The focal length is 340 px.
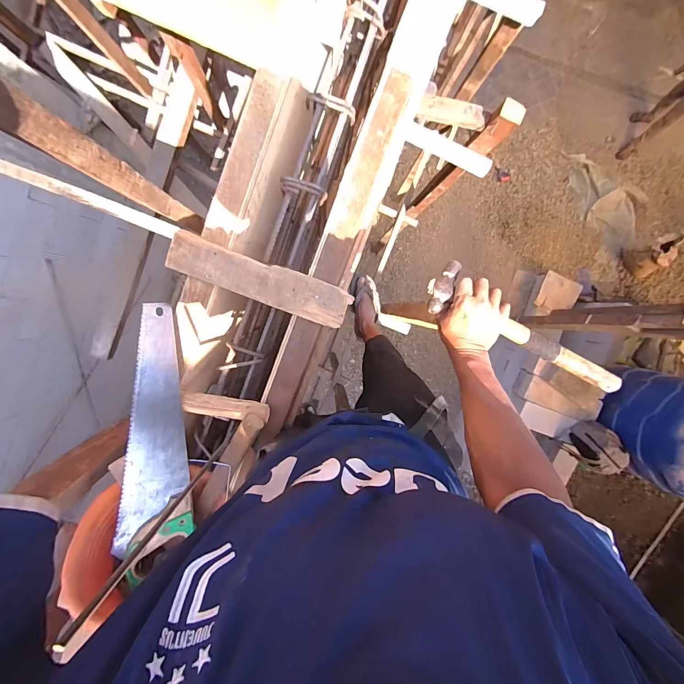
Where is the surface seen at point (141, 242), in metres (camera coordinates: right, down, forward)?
(-1.197, -0.595, 2.027)

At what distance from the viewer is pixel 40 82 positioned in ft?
5.565

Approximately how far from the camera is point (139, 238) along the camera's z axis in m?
2.024

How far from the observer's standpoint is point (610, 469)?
221.9cm

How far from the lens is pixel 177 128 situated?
1.865 metres

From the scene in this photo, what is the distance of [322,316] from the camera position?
651mm

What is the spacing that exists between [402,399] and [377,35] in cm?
71.0

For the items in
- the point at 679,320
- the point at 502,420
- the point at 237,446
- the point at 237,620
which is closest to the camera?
the point at 237,620

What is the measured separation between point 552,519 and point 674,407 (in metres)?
2.516

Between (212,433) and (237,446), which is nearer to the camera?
(237,446)

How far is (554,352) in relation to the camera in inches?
21.19

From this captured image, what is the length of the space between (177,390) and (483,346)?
0.556 m

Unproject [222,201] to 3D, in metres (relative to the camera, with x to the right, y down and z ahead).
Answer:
(-0.229, -0.269, 0.649)

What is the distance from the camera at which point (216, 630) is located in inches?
7.12

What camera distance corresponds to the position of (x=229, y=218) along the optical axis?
65.4 centimetres

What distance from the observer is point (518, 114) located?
3.322 feet

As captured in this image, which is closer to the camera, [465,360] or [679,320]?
[465,360]

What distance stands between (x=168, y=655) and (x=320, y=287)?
0.538m

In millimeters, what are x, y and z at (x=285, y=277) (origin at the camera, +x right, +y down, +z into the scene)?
(-107, -123, 644)

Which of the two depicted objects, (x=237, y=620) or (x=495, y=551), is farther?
(x=495, y=551)

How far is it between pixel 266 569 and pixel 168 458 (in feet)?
1.671

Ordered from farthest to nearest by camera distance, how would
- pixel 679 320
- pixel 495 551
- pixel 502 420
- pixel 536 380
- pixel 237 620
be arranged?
pixel 536 380
pixel 679 320
pixel 502 420
pixel 495 551
pixel 237 620

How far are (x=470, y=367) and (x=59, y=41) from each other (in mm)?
2620
